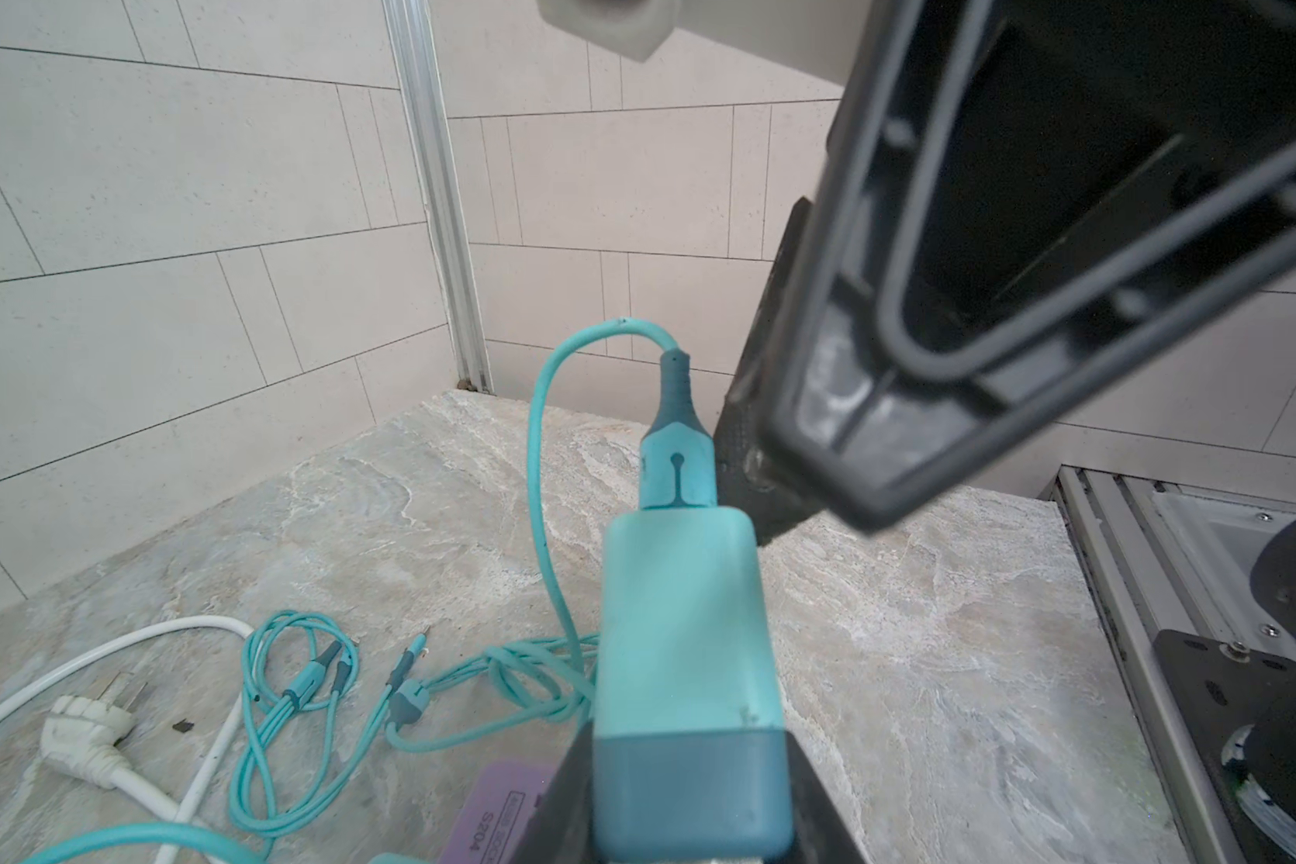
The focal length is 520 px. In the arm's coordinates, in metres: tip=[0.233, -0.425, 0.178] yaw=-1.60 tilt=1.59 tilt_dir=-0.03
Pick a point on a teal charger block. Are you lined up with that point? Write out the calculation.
Teal charger block: at (687, 660)
Spot straight below the gripper: (672, 748)
Offset right in the image ≈ 0.003 m
Offset up in the image ≈ -0.008 m (as if seen from straight overhead; perspective puts the point's pixel above the landing spot)
Image right, in the arm's axes = (cos(yaw), sin(yaw)) = (cos(-1.60), sin(-1.60)) = (-0.029, -1.000)
Image up, in the arm's axes = (-sin(yaw), cos(yaw)) = (1.000, -0.029)
Move = offset right · image right + offset up · image up = 0.003 · (-0.029, -1.000) + (-0.008) · (1.000, -0.029) = (-0.008, -0.003) m
Target = tip + move = (0.233, -0.425) + (-0.008, -0.003) = (0.225, -0.428) m
Distance to move = √((-0.008)² + (-0.003)²) = 0.009 m
Lined up (within 0.02 m)? 0.009 < 0.02, so yes
